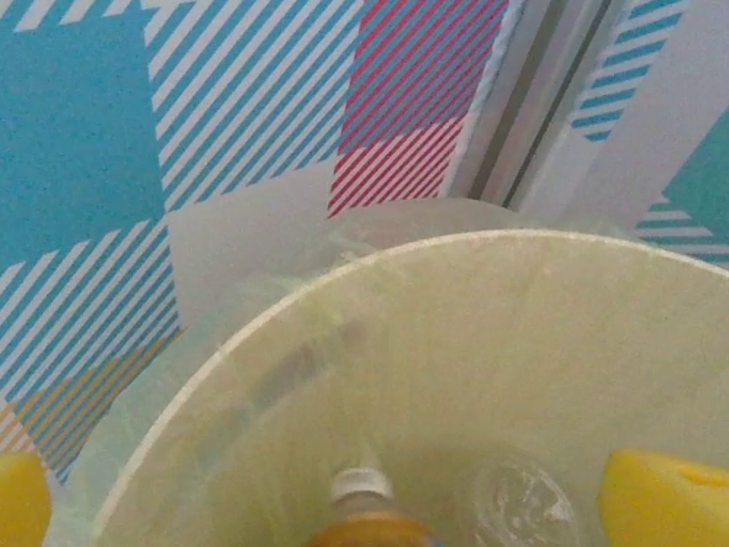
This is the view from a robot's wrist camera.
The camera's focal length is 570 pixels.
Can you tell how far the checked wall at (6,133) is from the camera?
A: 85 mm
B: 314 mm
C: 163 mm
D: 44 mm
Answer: C
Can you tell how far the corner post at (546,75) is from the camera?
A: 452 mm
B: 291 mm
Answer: B
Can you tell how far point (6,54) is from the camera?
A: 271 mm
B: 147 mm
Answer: B
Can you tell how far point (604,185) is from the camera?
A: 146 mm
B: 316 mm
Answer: B
